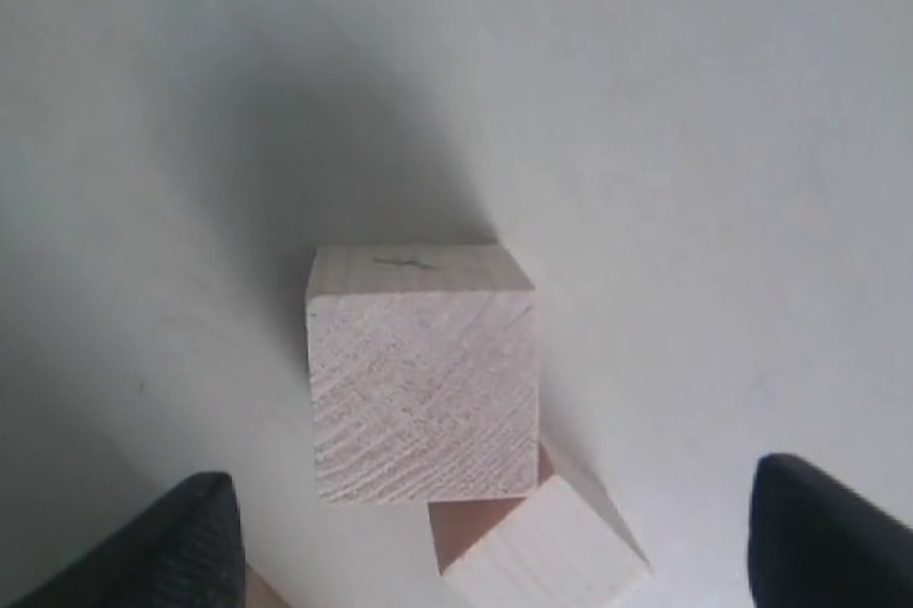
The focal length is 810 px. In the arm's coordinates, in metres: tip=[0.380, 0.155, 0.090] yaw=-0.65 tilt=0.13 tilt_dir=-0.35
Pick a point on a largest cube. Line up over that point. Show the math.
Largest cube: pixel (423, 347)
Where the gripper would land: (450, 370)
Offset right in the picture ≈ -0.006 m
Offset up in the picture ≈ 0.004 m
Picture right, in the arm's axes = (cos(yaw), sin(yaw)) = (cos(-0.65), sin(-0.65)) = (0.796, -0.605)
Picture up, in the arm's axes = (-sin(yaw), cos(yaw)) = (0.605, 0.796)
Move = offset right × picture right + offset up × picture up = -0.006 × (0.796, -0.605) + 0.004 × (0.605, 0.796) = (-0.002, 0.007) m
Goal = tip + move = (0.380, 0.155) + (-0.002, 0.007) = (0.378, 0.162) m
Length of the move = √((-0.002)² + 0.007²) = 0.007 m
Lined up before the move (within 0.02 m)? 0.007 < 0.02, so yes
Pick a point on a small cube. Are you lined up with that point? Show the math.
Small cube: pixel (544, 560)
Where the gripper would land: (450, 370)
Offset right in the picture ≈ 0.025 m
Offset up in the picture ≈ -0.056 m
Picture right, in the arm's axes = (cos(yaw), sin(yaw)) = (cos(-0.65), sin(-0.65)) = (0.796, -0.605)
Picture up, in the arm's axes = (-sin(yaw), cos(yaw)) = (0.605, 0.796)
Move = offset right × picture right + offset up × picture up = 0.025 × (0.796, -0.605) + (-0.056) × (0.605, 0.796) = (-0.014, -0.060) m
Goal = tip + move = (0.380, 0.155) + (-0.014, -0.060) = (0.366, 0.095) m
Length of the move = √((-0.014)² + (-0.060)²) = 0.062 m
Lined up (within 0.02 m)? 0.062 ≥ 0.02, so no
